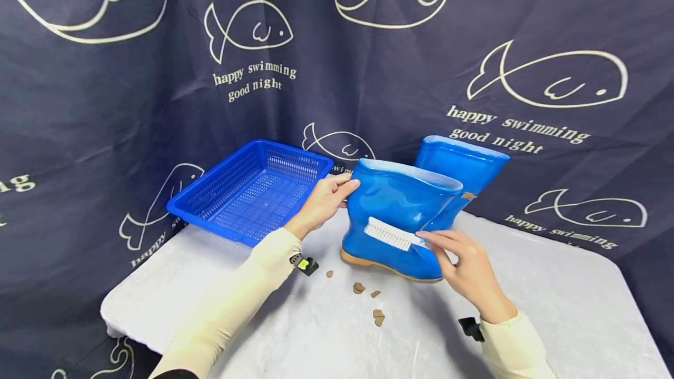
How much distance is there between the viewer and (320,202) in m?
0.400

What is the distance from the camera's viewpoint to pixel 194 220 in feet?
1.677

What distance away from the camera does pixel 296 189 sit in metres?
0.734

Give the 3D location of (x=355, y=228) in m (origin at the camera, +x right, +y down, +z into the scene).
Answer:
(0.048, 0.087, 0.491)

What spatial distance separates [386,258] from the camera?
51.8cm

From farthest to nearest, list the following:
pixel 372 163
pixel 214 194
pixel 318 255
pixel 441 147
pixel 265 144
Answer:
pixel 265 144 → pixel 214 194 → pixel 318 255 → pixel 441 147 → pixel 372 163

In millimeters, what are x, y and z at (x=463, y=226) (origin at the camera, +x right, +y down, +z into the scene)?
(354, 109, 661)

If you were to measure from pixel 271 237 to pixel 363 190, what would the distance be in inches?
6.86

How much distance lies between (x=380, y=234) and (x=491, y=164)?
10.87 inches

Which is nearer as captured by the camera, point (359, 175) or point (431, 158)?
point (359, 175)

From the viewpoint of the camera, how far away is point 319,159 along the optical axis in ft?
2.310

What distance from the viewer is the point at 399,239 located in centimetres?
41.2

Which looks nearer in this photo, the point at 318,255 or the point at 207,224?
the point at 207,224

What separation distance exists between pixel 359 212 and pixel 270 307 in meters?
0.267

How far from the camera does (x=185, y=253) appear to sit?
56.0 cm

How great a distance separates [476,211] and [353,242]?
40.5cm

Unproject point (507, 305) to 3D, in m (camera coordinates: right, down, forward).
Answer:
(0.243, 0.179, 0.342)

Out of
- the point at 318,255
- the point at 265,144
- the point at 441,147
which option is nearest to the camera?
the point at 441,147

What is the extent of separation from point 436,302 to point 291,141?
601 millimetres

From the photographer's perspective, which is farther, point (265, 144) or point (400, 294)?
point (265, 144)

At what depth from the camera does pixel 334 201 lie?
15.83 inches

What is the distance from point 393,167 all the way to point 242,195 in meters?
0.458

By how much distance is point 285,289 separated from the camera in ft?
1.654
